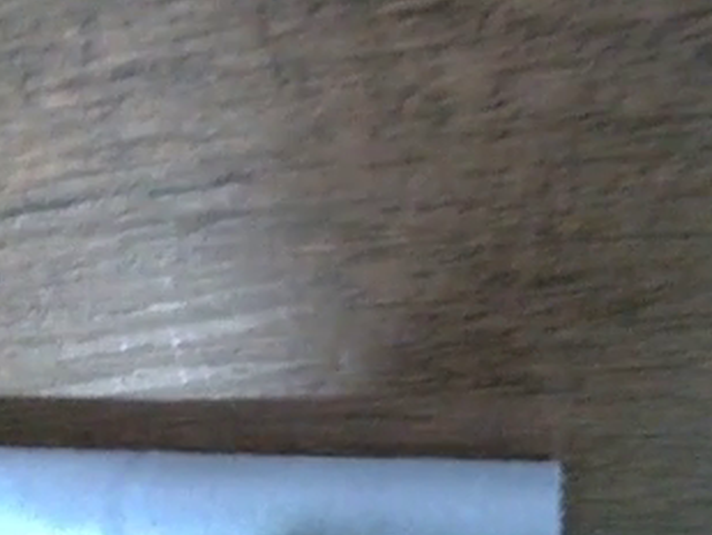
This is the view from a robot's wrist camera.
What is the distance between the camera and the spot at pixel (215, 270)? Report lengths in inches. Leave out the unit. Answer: 3.2
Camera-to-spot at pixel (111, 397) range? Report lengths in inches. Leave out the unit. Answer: 3.5
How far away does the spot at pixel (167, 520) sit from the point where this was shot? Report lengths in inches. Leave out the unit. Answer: 3.3
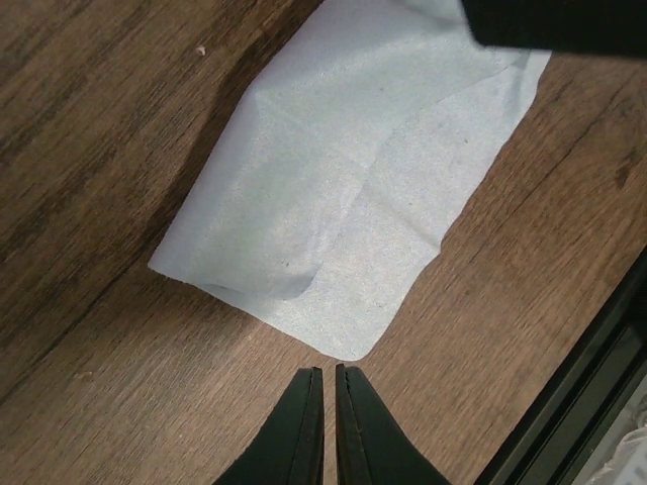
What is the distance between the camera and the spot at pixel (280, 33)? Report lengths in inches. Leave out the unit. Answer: 4.2
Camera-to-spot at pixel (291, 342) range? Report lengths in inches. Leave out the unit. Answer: 5.1
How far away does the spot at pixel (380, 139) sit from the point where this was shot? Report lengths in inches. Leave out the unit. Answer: 4.9
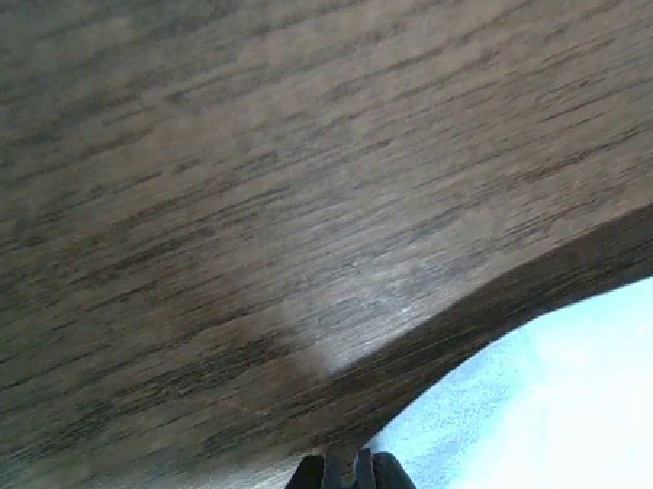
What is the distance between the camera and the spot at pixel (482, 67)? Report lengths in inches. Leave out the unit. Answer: 3.9
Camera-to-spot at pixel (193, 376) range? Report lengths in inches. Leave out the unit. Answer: 3.8
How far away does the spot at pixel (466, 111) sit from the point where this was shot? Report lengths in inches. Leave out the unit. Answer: 3.9
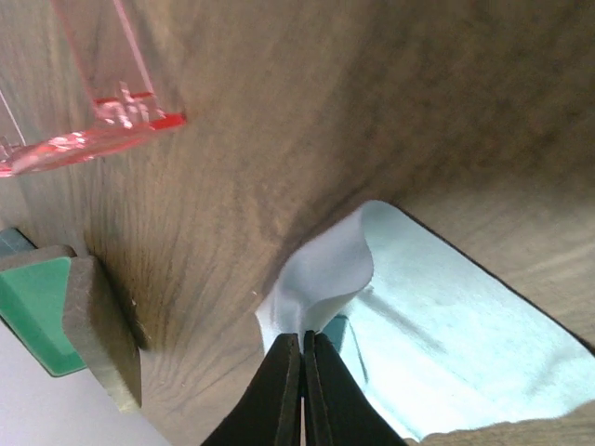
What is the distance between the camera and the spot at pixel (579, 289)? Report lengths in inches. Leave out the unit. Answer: 3.2
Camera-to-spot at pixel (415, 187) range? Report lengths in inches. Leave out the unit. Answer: 3.5
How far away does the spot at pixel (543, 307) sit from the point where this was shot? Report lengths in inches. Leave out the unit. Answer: 3.5
